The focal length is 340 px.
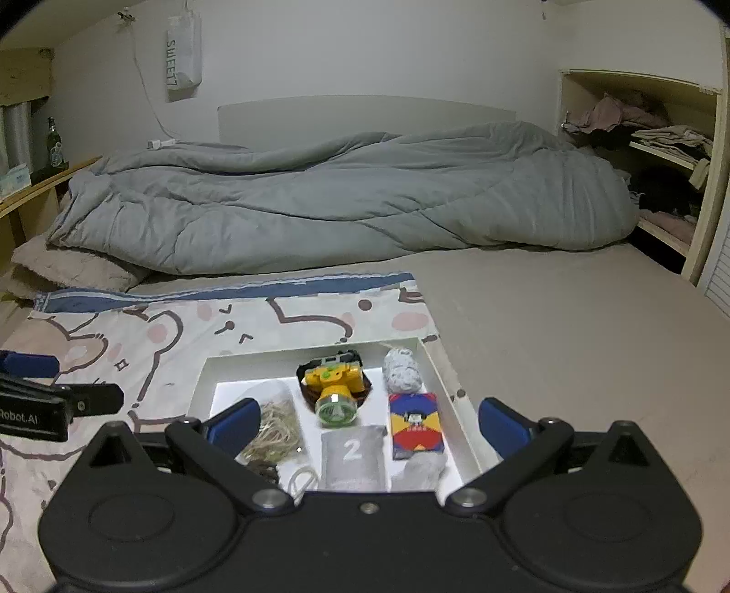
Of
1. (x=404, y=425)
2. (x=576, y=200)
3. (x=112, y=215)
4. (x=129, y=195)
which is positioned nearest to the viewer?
(x=404, y=425)

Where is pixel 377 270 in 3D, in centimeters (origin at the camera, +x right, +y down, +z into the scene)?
(1.0, -10.4, 76.6)

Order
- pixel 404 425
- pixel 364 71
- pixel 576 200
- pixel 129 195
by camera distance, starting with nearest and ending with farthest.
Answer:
pixel 404 425
pixel 129 195
pixel 576 200
pixel 364 71

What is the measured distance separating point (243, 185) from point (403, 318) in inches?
24.18

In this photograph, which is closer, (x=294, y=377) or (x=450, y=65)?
(x=294, y=377)

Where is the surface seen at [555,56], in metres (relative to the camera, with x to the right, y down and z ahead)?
(0.787, -1.119, 0.980)

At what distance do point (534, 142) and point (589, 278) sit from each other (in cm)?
61.3

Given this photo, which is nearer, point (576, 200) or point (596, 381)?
point (596, 381)

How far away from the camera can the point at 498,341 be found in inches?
22.40

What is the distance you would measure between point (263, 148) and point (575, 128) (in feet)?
4.132

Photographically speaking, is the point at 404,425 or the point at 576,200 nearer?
the point at 404,425

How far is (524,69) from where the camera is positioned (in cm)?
103.2

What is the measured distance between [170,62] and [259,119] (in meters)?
0.433

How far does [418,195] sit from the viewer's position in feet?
2.641

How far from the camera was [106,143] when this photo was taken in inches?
37.33

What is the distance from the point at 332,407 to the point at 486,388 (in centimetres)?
23.6

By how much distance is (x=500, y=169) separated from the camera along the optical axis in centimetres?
94.2

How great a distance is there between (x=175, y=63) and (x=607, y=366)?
149.5 centimetres

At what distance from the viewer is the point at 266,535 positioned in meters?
0.046

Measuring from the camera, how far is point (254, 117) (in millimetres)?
1044

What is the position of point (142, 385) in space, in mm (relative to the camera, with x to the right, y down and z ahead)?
(-375, 112, 452)

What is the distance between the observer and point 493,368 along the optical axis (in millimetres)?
515

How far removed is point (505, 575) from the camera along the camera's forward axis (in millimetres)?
36
